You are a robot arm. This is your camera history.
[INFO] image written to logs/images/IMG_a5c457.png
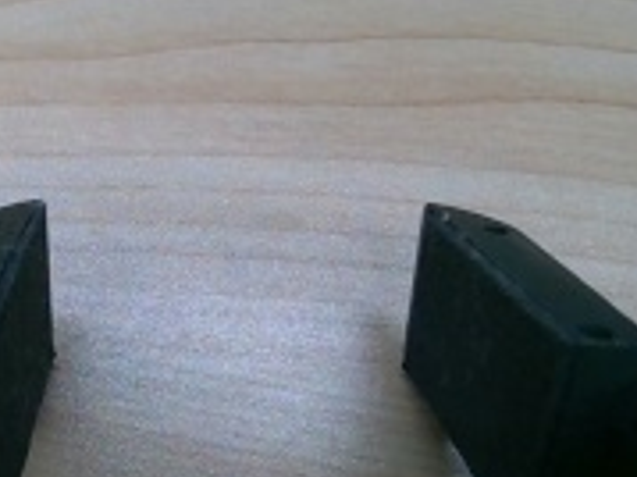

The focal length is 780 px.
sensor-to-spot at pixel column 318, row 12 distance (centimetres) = 14.5
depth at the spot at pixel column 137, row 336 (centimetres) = 10.8
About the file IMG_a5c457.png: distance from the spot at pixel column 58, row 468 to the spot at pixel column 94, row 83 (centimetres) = 6.5
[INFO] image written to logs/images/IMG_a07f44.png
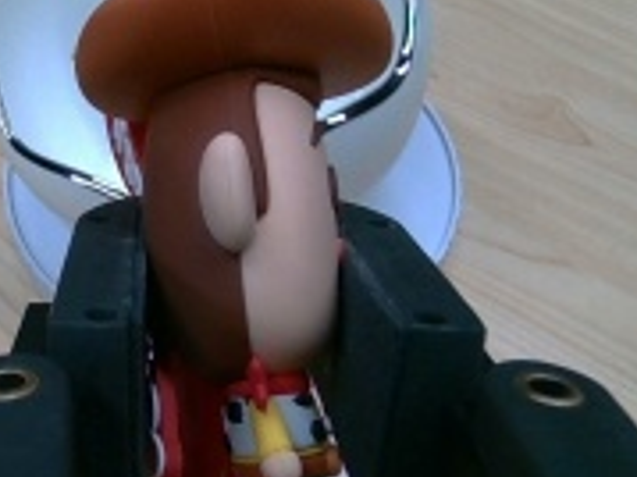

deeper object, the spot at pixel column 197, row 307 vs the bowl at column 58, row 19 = bowl at column 58, row 19
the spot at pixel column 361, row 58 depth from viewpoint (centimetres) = 9.6
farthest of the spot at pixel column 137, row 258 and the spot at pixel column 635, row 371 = spot at pixel column 635, row 371
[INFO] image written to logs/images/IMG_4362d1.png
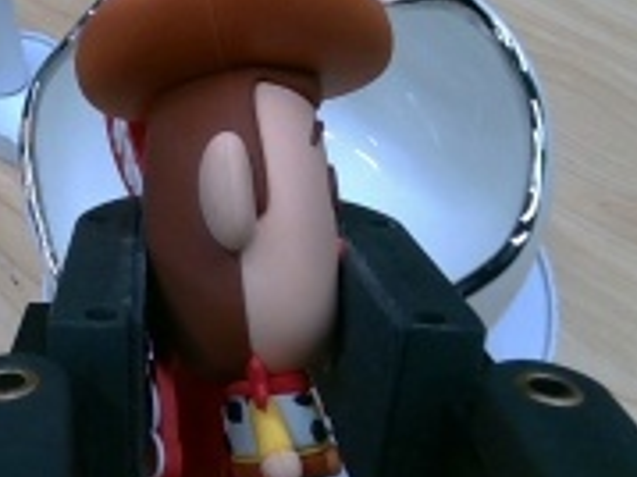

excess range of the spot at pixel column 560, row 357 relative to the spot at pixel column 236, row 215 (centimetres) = 18.8
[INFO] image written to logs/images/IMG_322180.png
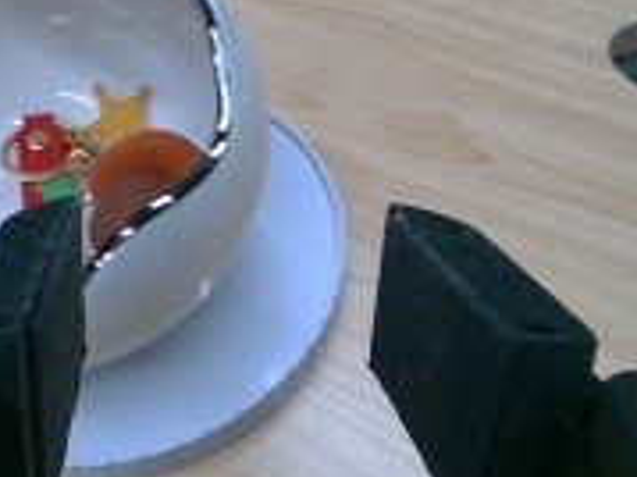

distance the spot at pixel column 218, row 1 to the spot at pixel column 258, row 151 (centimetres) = 4.0
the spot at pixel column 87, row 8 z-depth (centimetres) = 24.9
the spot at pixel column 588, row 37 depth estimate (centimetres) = 35.2
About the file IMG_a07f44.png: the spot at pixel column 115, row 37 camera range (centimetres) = 8.8
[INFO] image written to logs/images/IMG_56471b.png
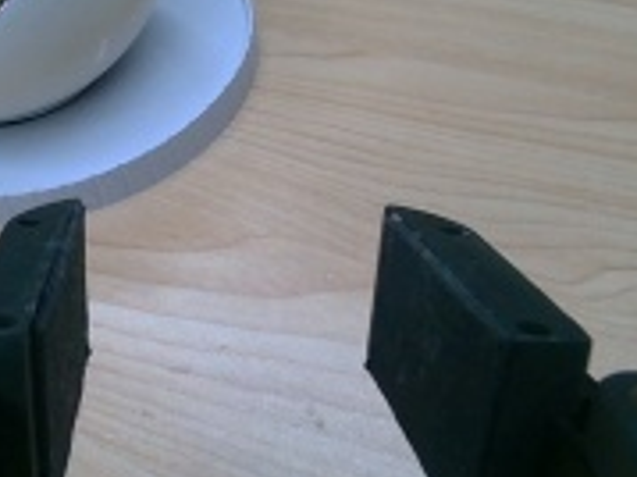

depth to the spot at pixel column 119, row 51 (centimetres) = 25.7
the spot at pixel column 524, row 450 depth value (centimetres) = 8.1
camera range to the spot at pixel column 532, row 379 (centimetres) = 7.8
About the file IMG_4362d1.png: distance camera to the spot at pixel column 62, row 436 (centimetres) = 6.1
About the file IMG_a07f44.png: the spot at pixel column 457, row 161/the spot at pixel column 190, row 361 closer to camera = spot at pixel column 190, row 361
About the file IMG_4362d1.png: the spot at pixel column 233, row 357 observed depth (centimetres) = 8.6
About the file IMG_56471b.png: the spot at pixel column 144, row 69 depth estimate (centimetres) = 28.5
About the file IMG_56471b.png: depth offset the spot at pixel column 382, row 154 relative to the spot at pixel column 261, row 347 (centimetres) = 4.7
